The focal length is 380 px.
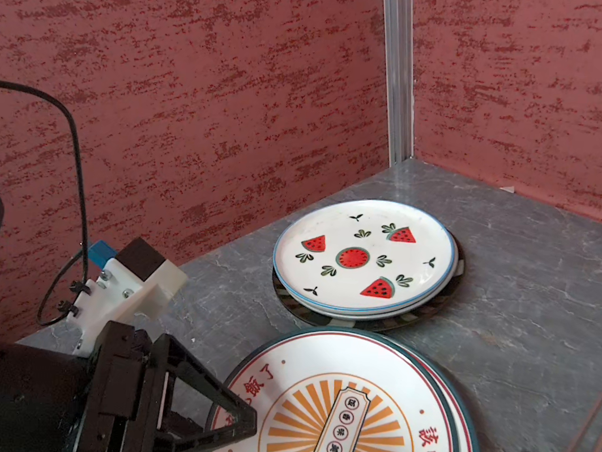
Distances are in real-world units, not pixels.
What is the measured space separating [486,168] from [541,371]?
39.2 cm

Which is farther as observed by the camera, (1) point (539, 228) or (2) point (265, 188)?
(2) point (265, 188)

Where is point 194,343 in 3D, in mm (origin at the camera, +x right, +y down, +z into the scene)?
(-117, 124, 421)

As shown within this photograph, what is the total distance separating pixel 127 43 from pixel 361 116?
39.4 centimetres

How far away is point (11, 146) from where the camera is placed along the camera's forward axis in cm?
46.9

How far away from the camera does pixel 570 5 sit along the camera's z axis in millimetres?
456

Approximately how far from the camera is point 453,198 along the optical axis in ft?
1.927

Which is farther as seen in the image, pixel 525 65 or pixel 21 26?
pixel 525 65

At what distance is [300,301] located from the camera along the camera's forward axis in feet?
1.287

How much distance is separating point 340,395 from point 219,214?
393 mm

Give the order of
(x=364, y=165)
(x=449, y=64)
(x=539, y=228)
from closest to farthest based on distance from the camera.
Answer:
(x=539, y=228) < (x=449, y=64) < (x=364, y=165)

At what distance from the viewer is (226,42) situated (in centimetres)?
55.8

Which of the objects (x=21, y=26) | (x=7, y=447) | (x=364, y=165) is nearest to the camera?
(x=7, y=447)

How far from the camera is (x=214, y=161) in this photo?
0.602 meters

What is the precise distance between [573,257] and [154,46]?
56.5cm

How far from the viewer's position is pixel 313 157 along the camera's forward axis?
693 millimetres

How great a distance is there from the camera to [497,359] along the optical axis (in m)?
0.334

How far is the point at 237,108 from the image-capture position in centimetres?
59.4

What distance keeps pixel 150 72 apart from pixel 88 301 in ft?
1.169

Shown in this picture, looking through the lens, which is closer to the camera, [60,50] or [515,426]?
[515,426]

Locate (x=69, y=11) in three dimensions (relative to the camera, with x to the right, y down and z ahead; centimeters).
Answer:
(-25.6, -22.1, 46.0)

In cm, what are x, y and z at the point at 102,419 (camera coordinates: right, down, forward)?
(-9.3, 8.5, 17.6)

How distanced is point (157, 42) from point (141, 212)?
21.2 centimetres
